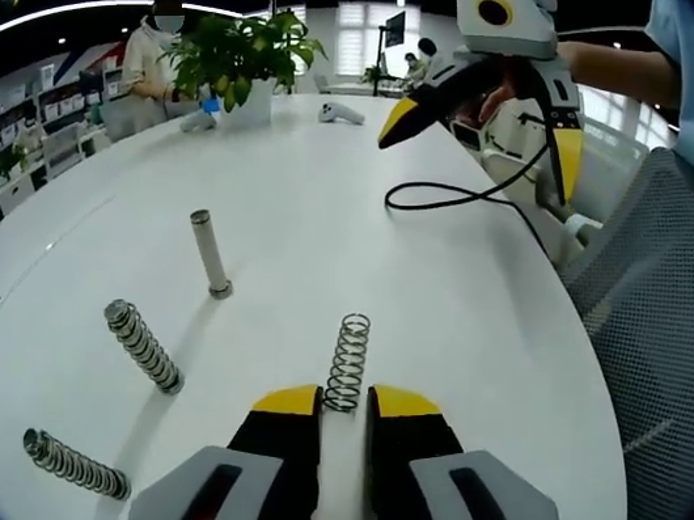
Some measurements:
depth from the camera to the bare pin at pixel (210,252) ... 15 centimetres
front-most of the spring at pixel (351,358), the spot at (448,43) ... the spring at pixel (351,358)
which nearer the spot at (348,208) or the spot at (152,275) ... the spot at (152,275)
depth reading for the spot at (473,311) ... 17 centimetres
